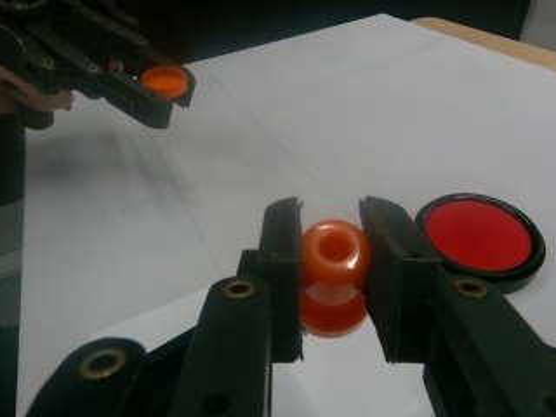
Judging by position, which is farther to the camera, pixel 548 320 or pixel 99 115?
pixel 99 115

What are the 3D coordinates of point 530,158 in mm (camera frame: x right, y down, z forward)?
(189, -37, 270)

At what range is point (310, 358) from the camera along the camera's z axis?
17.9 cm

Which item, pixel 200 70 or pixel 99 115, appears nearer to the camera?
pixel 99 115

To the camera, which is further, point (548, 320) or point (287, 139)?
point (287, 139)

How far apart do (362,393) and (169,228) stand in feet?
0.526

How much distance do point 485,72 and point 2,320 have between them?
1280 mm

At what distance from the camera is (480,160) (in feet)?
0.902

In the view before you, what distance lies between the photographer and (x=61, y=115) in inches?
15.92

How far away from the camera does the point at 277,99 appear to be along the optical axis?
38.2cm

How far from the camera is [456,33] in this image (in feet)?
1.686

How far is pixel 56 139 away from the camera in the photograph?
1.202 feet

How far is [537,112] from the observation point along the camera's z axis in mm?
317

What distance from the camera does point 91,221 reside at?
273 millimetres

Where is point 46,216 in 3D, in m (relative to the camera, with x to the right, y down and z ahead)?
(-0.168, 0.006, 0.283)

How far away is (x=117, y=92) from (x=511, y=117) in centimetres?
30.9

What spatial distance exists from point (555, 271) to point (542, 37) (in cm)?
163.5

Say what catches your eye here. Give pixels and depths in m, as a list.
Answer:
- orange stamp (332, 275): 0.088 m
